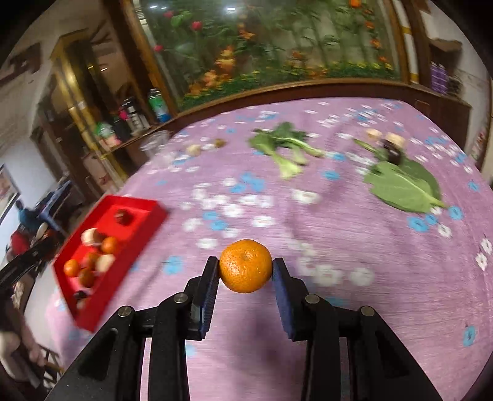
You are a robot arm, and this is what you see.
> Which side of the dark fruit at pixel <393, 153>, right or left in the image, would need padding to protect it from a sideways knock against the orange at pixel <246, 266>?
left
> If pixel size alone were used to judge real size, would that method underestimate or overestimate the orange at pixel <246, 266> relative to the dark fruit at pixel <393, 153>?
overestimate
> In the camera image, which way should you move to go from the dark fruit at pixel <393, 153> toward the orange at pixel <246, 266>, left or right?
left
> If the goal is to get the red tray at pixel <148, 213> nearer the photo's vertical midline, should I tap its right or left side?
left
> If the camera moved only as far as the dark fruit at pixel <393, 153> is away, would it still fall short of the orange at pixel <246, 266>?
no
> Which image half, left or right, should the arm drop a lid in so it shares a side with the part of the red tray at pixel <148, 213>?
left
